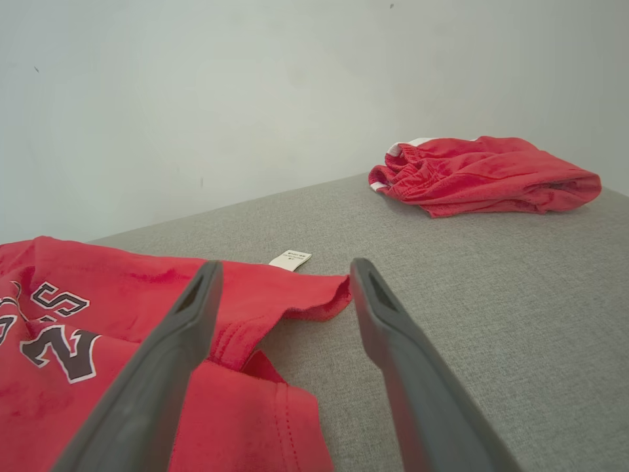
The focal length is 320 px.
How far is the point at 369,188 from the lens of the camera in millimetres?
409

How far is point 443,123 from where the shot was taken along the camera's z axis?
62.1cm

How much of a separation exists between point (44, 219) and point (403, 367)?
764mm

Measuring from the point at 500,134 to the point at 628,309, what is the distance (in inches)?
20.96

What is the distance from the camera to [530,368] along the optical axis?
0.173m

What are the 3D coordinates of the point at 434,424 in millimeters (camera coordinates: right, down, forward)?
(24, 37, 61)

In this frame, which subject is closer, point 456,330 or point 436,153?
point 456,330

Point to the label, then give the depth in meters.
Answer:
(291, 259), 0.288 meters

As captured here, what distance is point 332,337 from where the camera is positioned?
0.210 metres

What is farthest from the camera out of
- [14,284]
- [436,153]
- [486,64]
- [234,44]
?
[486,64]

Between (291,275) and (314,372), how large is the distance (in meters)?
0.082

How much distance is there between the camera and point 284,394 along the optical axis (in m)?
0.146

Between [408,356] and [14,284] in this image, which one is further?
[14,284]

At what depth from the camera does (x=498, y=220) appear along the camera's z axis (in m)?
0.296

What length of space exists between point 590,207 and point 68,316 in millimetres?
476

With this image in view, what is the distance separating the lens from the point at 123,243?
399mm

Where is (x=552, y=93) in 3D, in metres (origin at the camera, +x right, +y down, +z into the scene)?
(0.440, -0.264, 0.619)

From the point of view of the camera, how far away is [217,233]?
37.0cm
